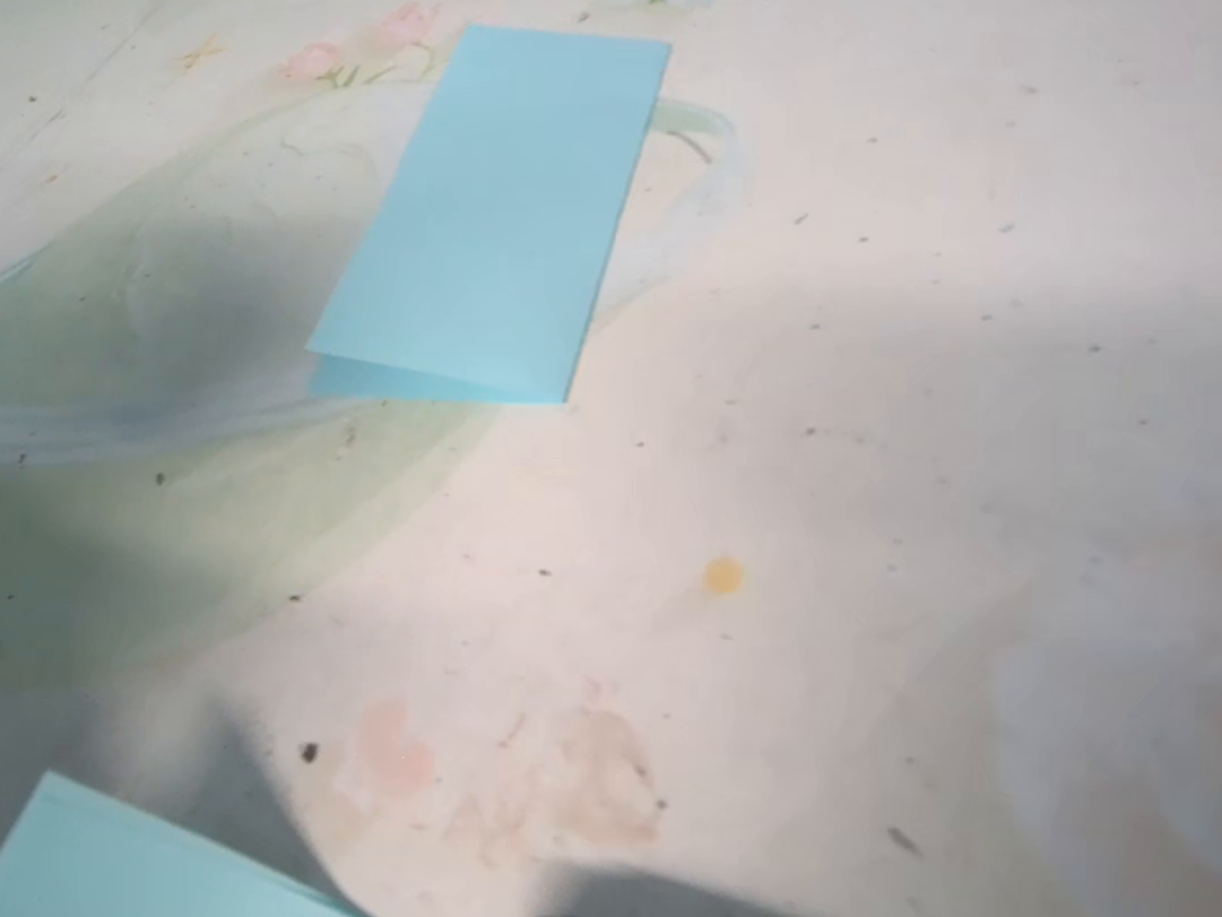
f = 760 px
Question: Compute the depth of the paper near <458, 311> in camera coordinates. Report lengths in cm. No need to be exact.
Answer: Approximately 16 cm.

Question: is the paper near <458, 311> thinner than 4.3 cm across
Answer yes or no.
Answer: No.

